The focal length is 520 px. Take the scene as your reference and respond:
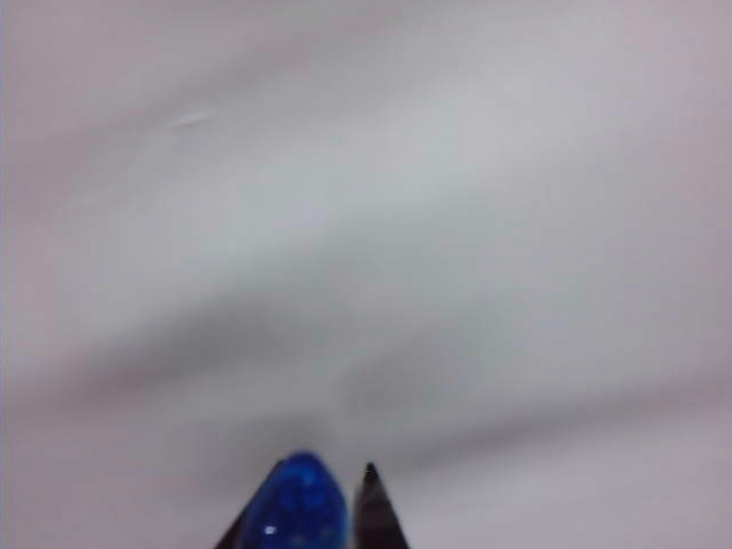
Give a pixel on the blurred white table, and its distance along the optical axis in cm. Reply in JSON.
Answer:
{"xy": [366, 228], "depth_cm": 10.7}

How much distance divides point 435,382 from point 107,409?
0.252 ft

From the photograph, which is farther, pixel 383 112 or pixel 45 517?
pixel 45 517

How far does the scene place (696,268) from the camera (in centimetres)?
11.0

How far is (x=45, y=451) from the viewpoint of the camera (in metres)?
0.128

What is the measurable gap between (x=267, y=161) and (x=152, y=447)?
0.076m

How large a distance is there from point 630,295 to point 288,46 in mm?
86

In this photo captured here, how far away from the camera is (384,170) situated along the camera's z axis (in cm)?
10.2

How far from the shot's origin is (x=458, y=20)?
0.092m

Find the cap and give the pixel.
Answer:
[300, 510]

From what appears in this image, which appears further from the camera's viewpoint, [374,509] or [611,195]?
[611,195]

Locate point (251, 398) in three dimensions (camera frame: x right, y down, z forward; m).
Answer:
(-0.027, 0.029, 0.123)

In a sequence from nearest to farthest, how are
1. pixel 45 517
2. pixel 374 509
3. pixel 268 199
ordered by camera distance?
1. pixel 374 509
2. pixel 268 199
3. pixel 45 517

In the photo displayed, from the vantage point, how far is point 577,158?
4.00 inches

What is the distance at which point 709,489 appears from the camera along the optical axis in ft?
0.438

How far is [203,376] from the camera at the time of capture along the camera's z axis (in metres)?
0.121

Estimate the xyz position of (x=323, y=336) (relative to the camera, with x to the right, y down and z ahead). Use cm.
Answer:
(-0.9, 1.4, 11.7)

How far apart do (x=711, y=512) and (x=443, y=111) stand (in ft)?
0.417

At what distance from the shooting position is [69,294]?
0.368 ft
